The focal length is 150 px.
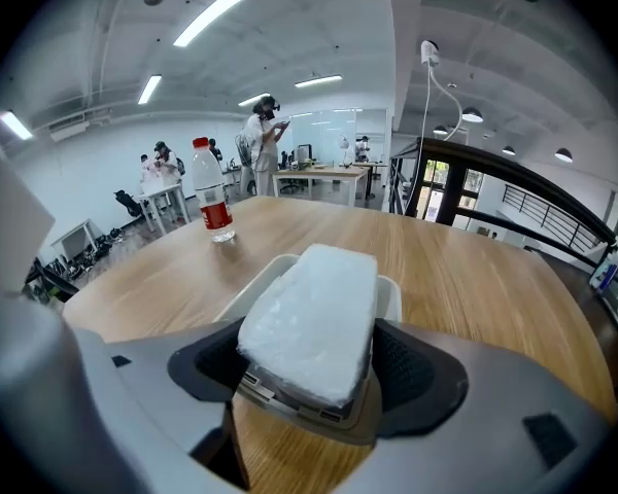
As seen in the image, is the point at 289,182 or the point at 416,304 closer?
the point at 416,304

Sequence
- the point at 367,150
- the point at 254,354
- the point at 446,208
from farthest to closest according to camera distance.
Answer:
the point at 367,150, the point at 446,208, the point at 254,354

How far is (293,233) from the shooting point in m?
0.353

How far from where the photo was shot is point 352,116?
3.580m

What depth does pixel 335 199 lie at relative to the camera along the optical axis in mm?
3412

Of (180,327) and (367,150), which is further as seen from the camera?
(367,150)

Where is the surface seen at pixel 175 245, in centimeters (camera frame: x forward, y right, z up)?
(32.6, -33.6, 0.4)

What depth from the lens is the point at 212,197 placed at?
277 mm

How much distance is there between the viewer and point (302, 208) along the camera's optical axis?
499mm

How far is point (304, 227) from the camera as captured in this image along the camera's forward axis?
37.5 cm

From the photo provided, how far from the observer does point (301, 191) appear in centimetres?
402.4

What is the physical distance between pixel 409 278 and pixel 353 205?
4.392 ft

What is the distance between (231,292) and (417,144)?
683 millimetres

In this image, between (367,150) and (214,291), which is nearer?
(214,291)

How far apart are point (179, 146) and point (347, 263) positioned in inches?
229.69

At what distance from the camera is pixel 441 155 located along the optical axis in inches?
15.30

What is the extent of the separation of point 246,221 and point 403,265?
1.305 feet

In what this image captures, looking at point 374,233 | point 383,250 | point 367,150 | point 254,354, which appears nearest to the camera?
point 254,354

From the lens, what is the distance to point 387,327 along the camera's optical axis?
0.220 ft

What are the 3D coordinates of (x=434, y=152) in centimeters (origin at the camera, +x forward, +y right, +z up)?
(39.4, 42.2, 32.0)

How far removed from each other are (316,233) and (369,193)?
345.8 cm

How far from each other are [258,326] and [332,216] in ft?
1.313

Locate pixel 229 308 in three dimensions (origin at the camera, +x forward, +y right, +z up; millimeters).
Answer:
(118, -67, -51)
